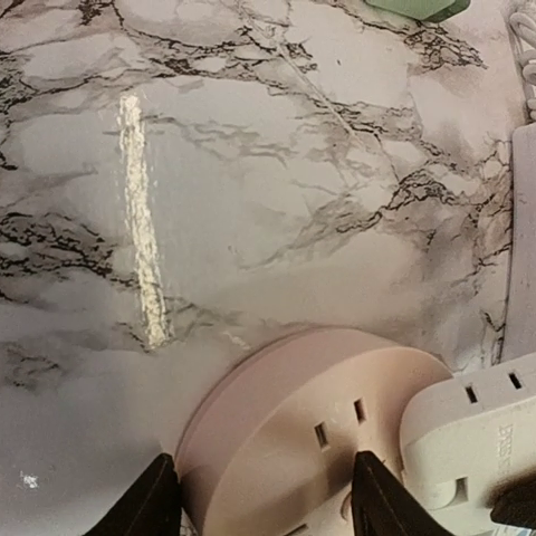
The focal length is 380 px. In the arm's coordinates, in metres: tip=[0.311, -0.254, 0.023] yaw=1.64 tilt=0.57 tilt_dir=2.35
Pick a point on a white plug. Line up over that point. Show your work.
White plug: at (484, 430)
Going straight down, the gripper lands at: (265, 471)
Offset right in the image ≈ 0.042 m
Offset up in the image ≈ 0.015 m
Image right, in the arm's axes = (cos(yaw), sin(yaw)) = (cos(1.64), sin(1.64)) = (-0.069, 0.998)
Image up, in the arm's axes = (-sin(yaw), cos(yaw)) = (-0.998, -0.069)
Move = offset right * image right + offset up * image up = 0.042 * (-0.069, 0.998) + 0.015 * (-0.998, -0.069) = (-0.018, 0.041) m
New position = tip + move = (0.311, -0.254) + (-0.018, 0.041) = (0.293, -0.213) m
Length of the move = sqrt((-0.018)^2 + 0.041^2) = 0.045 m
Lined up to begin with (within 0.02 m)? 0.045 >= 0.02, so no
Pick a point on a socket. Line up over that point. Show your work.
Socket: at (273, 440)
Going straight down, the gripper lands at: (265, 471)
Offset right in the image ≈ -0.003 m
Offset up in the image ≈ 0.015 m
Image right, in the arm's axes = (cos(yaw), sin(yaw)) = (cos(1.64), sin(1.64)) = (-0.069, 0.998)
Image up, in the arm's axes = (-sin(yaw), cos(yaw)) = (-0.998, -0.069)
Move = offset right * image right + offset up * image up = -0.003 * (-0.069, 0.998) + 0.015 * (-0.998, -0.069) = (-0.015, -0.004) m
New position = tip + move = (0.311, -0.254) + (-0.015, -0.004) = (0.296, -0.258) m
Length of the move = sqrt((-0.015)^2 + (-0.004)^2) = 0.016 m
Lined up to begin with (within 0.02 m)? 0.016 < 0.02, so yes
